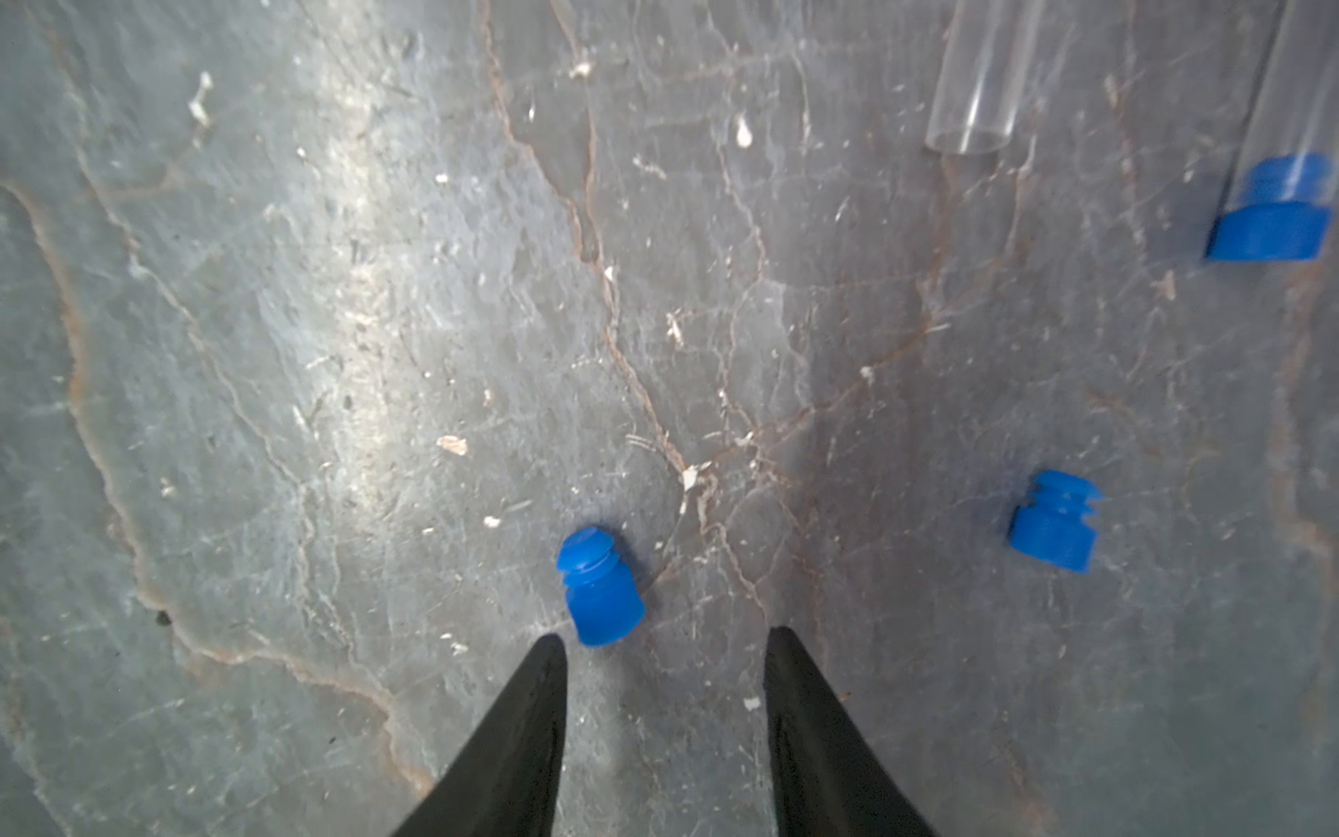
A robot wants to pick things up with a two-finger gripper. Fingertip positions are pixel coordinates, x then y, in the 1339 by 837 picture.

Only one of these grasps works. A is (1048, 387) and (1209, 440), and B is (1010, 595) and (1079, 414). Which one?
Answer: B

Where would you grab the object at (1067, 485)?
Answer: [[982, 497], [1095, 518]]

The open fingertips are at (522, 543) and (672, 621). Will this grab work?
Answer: No

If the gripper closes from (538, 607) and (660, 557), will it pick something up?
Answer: Yes

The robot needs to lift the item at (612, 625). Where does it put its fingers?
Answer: [[520, 619], [679, 548]]

